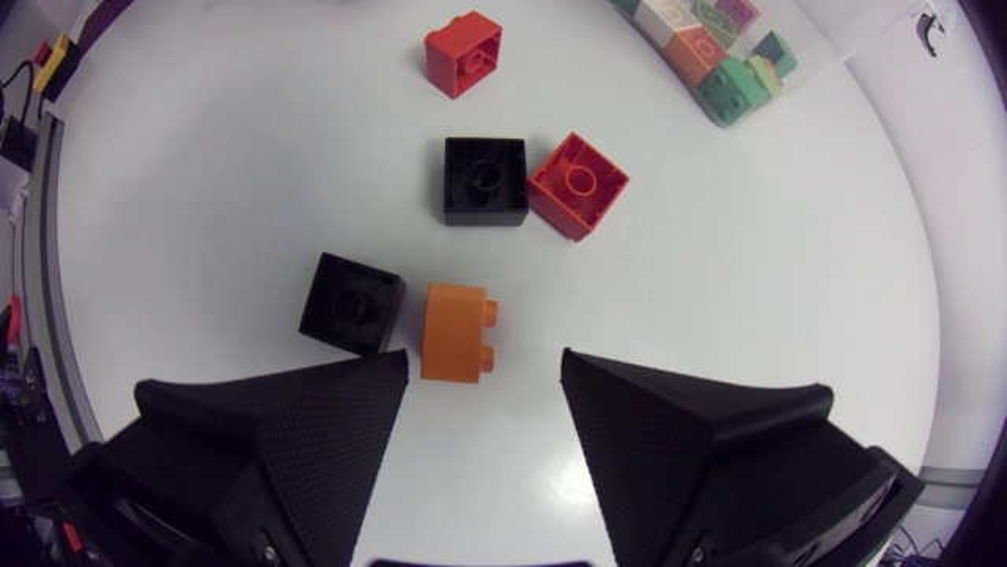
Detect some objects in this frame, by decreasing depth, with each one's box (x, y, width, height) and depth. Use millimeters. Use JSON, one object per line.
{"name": "white toy brick", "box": [634, 0, 68, 49], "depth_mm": 163}
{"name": "orange toy brick", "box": [664, 27, 63, 58], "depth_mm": 157}
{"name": "green toy brick", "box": [697, 57, 72, 69], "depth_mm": 152}
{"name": "green toy brick", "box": [692, 0, 43, 50], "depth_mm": 152}
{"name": "red toy brick", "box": [529, 134, 99, 107], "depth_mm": 148}
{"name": "green toy brick", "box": [744, 55, 40, 43], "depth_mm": 148}
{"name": "black toy brick", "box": [444, 139, 85, 88], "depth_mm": 140}
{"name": "red toy brick", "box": [425, 11, 77, 87], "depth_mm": 134}
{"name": "black toy brick", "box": [299, 254, 107, 102], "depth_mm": 124}
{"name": "orange toy brick", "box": [420, 284, 77, 99], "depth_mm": 113}

